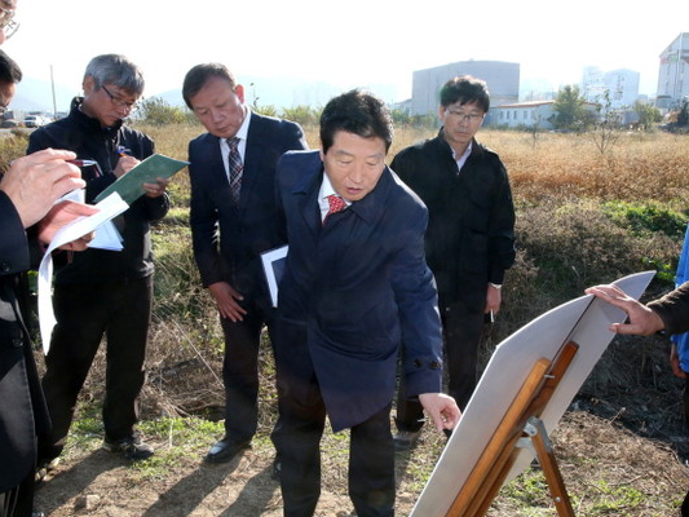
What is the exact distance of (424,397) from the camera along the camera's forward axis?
1982 millimetres

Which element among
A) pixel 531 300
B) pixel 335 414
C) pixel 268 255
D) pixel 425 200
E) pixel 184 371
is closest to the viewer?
pixel 335 414

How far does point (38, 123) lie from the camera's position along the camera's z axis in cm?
3730

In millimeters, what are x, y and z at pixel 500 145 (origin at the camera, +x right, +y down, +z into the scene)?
(5088, -3679, 18593)

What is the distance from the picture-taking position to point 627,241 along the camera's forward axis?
242 inches

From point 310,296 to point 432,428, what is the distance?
198 cm

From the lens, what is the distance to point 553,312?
1.44m

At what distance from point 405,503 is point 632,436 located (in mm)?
1970

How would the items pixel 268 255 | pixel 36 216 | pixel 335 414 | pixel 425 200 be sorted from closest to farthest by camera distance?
pixel 36 216, pixel 335 414, pixel 268 255, pixel 425 200

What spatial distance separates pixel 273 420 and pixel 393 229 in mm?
2392

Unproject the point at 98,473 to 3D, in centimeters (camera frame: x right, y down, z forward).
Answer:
(-137, 120, 325)

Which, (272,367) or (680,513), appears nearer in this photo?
(680,513)

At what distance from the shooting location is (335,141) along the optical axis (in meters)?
2.13

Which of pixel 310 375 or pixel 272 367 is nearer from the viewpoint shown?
pixel 310 375

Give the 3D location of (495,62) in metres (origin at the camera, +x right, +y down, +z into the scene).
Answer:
(21.01, -27.20, 79.42)

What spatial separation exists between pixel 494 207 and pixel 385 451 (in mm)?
1732

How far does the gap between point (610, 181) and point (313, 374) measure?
29.4 ft

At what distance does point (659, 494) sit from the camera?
3.14 meters

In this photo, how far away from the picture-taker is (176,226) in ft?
22.8

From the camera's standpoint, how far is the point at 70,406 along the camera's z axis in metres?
3.14

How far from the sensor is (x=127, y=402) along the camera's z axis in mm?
3295

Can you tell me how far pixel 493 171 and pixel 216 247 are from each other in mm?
1724
